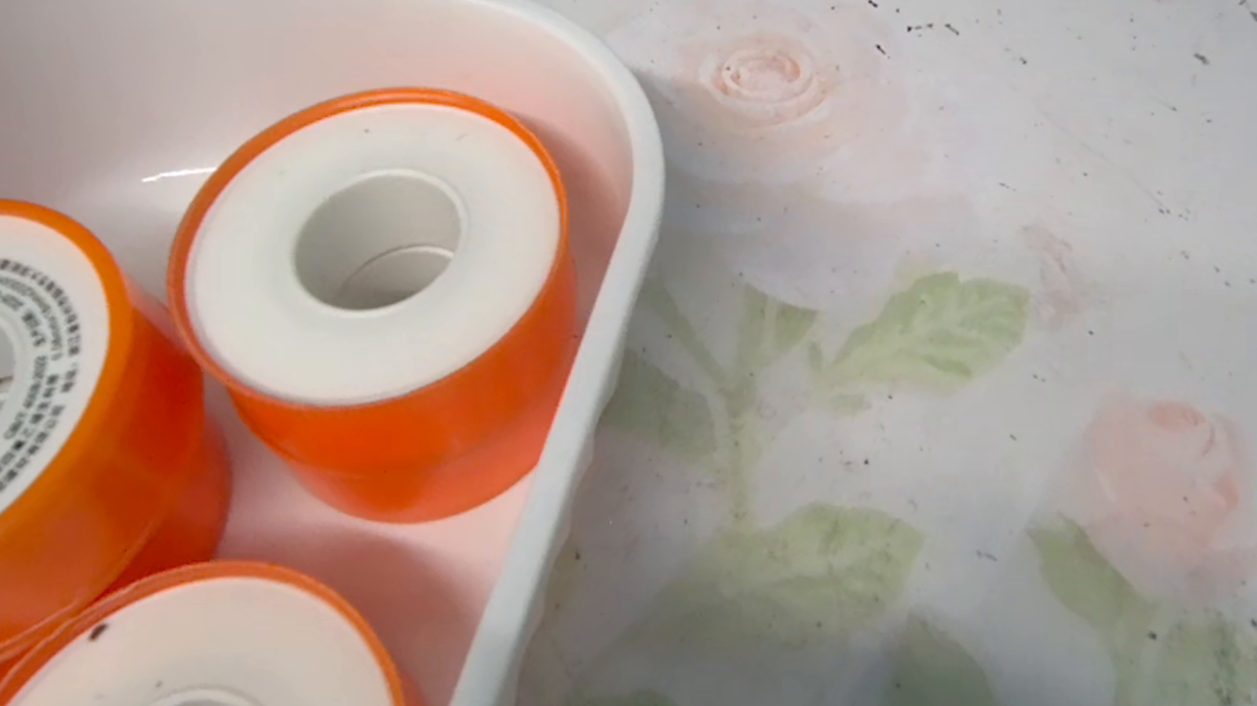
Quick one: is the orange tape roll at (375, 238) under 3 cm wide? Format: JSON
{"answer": false}

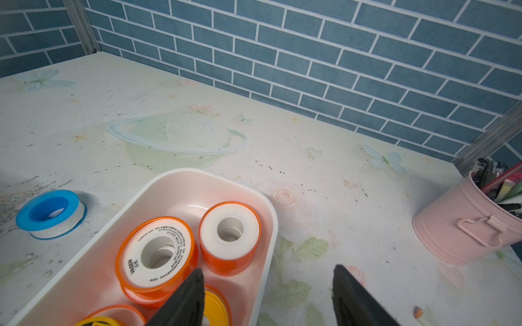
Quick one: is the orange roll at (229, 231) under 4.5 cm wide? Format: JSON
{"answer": false}

